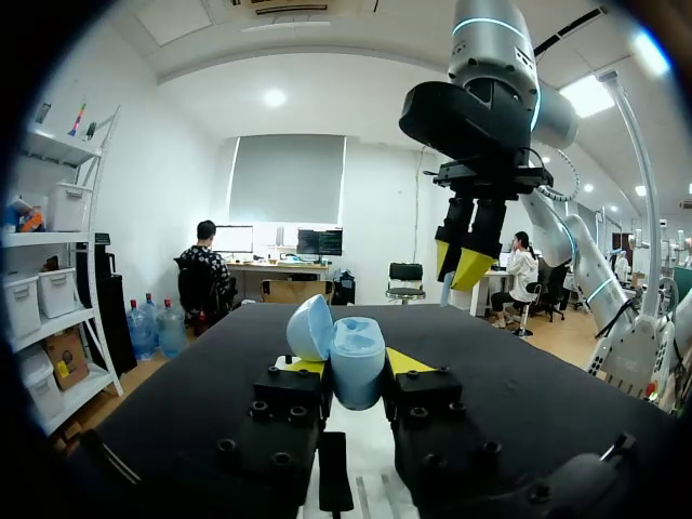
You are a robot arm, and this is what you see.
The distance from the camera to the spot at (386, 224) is 2.9 metres.
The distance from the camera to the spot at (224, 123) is 2.1 metres.
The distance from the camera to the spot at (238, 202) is 2.7 metres.
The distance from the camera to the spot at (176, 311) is 1.4 metres.
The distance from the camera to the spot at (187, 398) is 0.2 metres.
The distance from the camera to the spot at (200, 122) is 1.9 metres.
